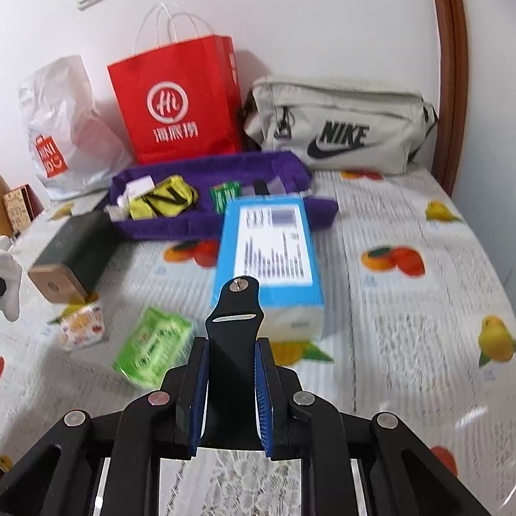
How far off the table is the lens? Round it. Roughly 22 cm.
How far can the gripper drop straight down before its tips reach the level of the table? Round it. Roughly 10 cm.
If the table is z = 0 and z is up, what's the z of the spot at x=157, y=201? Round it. Roughly 3 cm.
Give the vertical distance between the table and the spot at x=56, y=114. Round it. Roughly 22 cm.
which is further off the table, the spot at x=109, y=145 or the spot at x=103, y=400 The spot at x=109, y=145.
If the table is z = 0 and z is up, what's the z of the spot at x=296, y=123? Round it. Roughly 9 cm.
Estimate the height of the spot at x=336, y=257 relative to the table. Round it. Roughly 0 cm.
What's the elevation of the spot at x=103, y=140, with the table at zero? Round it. Roughly 12 cm.
